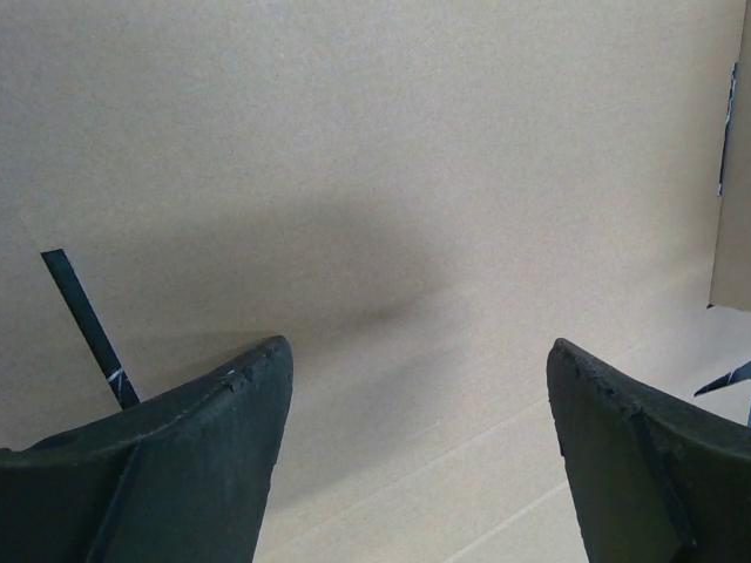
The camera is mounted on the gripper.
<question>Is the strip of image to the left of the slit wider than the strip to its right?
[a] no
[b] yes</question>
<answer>[a] no</answer>
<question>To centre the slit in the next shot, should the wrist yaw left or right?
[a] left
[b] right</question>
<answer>[a] left</answer>
